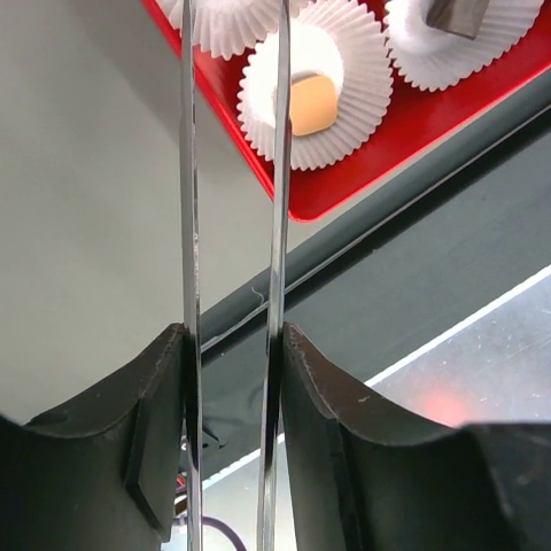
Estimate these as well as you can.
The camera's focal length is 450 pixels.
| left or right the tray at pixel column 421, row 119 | Right |
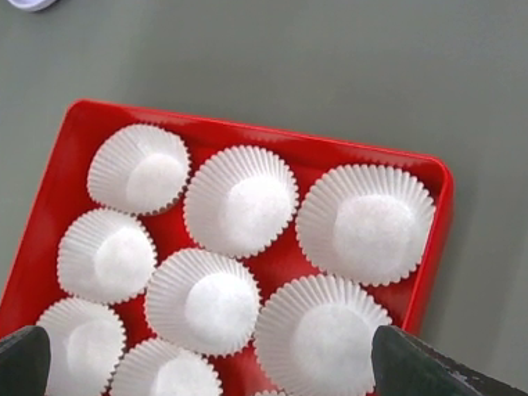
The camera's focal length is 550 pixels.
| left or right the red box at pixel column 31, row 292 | Left |
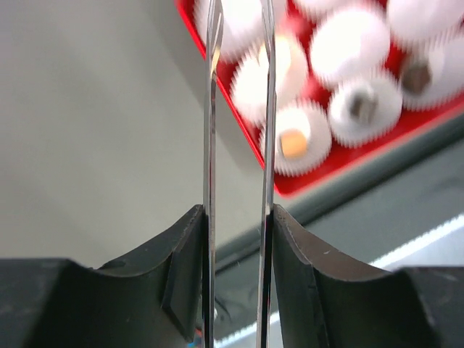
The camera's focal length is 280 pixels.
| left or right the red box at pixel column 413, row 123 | Right |
